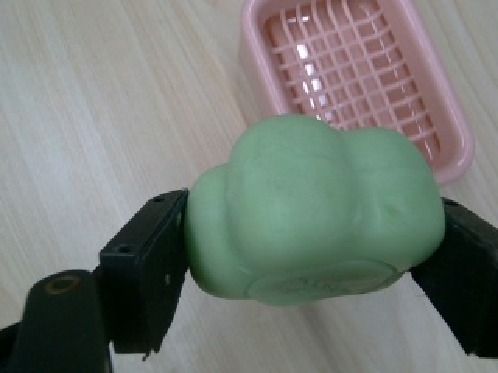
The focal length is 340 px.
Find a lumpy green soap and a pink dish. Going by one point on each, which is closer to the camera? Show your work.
Lumpy green soap: pixel (315, 209), depth ≈ 6.6 cm
Pink dish: pixel (360, 70), depth ≈ 18.7 cm
Comparison: 6.6 < 18.7
Closer to the camera: lumpy green soap
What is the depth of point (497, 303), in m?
0.067
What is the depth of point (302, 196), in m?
0.066
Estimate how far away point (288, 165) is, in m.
0.069
